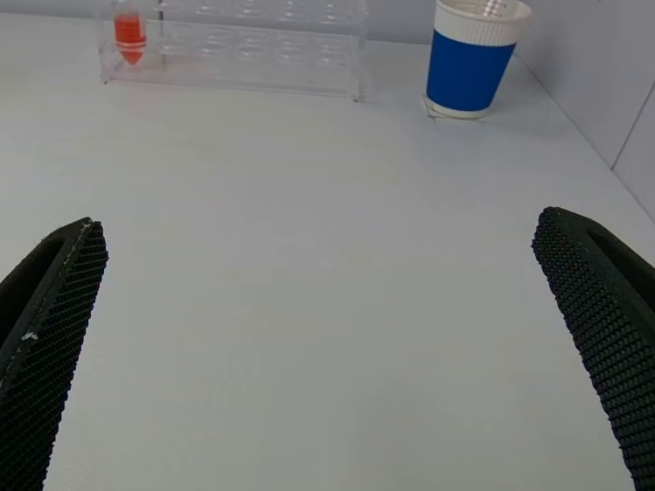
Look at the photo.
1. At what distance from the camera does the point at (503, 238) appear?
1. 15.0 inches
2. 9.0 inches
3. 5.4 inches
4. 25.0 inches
1
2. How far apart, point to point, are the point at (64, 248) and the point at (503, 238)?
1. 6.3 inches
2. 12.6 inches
2
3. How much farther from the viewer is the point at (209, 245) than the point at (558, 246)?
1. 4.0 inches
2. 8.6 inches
2
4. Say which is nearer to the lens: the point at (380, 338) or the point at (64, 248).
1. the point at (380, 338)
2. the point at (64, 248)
2
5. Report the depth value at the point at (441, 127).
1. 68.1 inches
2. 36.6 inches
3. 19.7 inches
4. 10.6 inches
3
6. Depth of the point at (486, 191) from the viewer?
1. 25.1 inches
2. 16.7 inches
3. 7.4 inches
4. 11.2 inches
2
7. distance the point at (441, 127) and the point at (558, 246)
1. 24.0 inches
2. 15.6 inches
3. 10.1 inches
2
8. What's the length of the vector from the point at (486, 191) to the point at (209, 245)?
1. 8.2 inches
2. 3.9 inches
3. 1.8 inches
1
